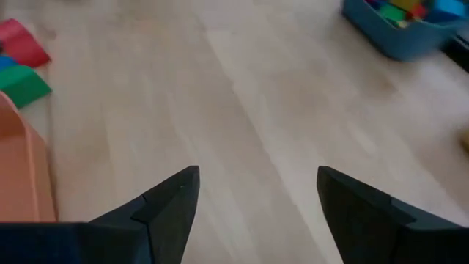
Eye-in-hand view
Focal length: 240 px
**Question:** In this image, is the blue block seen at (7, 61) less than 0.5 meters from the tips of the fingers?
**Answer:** yes

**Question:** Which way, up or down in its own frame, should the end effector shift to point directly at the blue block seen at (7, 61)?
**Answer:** up

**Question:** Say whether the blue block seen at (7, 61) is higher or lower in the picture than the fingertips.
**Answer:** higher

